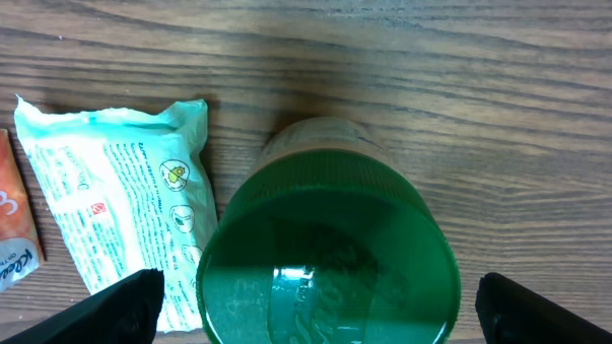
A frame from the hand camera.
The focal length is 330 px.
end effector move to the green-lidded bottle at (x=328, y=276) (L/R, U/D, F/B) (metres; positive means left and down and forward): (-0.002, -0.014, -0.010)
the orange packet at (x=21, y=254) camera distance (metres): 0.157
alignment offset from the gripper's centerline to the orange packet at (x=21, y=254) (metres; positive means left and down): (+0.145, +0.032)
